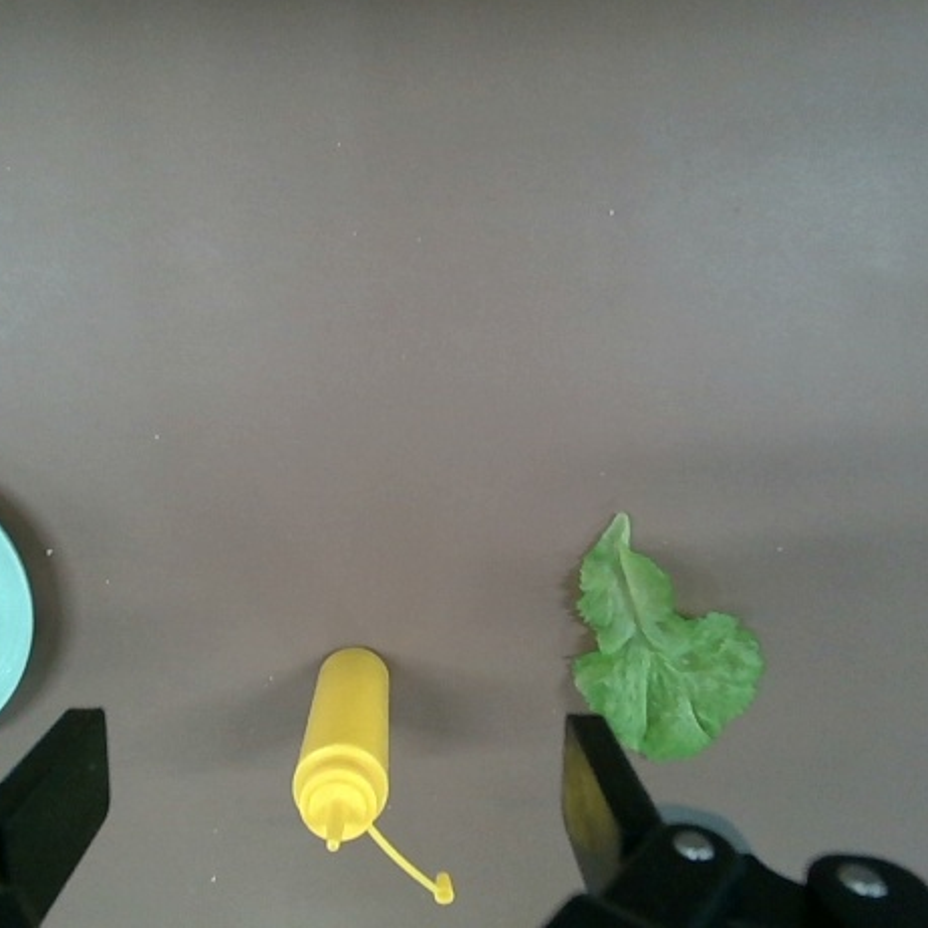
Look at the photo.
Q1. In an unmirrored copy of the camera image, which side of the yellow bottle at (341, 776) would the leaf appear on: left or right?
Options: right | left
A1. right

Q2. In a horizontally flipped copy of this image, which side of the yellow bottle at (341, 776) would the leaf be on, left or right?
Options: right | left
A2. left

